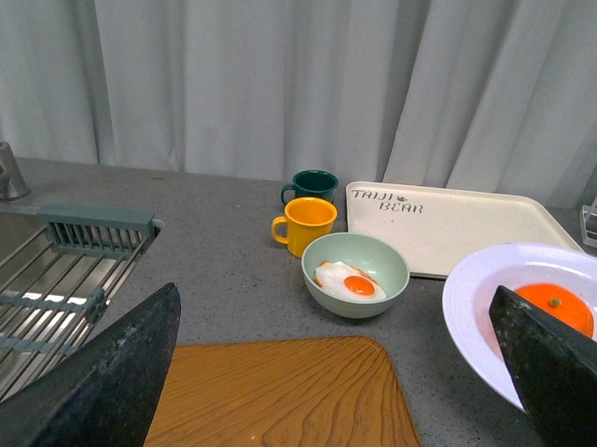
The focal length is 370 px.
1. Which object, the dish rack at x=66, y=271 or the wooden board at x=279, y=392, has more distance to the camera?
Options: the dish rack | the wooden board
the dish rack
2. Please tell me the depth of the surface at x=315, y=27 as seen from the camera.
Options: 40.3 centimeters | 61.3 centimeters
61.3 centimeters
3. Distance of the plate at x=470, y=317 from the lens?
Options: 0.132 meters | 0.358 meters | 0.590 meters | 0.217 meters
0.358 meters
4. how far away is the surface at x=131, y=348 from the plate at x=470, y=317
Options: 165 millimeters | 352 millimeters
352 millimeters
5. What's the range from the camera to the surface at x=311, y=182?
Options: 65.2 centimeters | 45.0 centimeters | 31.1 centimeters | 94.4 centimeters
65.2 centimeters
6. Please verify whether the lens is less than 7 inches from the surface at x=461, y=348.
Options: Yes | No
No
